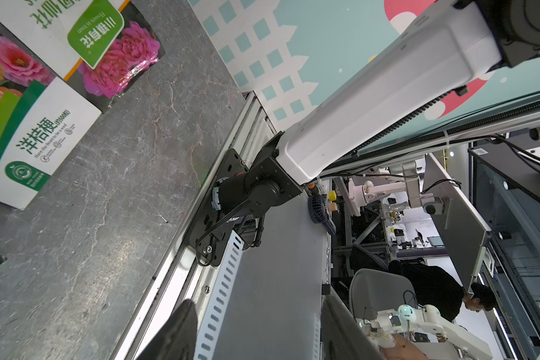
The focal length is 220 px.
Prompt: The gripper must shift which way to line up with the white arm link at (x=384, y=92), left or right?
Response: Right

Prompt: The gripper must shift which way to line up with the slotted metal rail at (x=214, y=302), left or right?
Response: Left

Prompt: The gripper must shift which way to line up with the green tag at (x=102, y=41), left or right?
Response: Left

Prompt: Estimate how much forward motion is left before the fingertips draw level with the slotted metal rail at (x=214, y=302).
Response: 153mm

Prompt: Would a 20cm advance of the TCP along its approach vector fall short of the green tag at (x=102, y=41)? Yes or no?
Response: Yes

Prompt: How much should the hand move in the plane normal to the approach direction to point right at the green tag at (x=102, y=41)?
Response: 179mm to the left / 115mm up

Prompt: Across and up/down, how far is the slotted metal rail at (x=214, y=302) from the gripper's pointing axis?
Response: 62mm to the left / 195mm down

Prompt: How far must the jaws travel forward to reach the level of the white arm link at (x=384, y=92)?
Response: 161mm

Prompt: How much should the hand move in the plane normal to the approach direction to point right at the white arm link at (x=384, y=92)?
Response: 119mm to the right / 70mm up

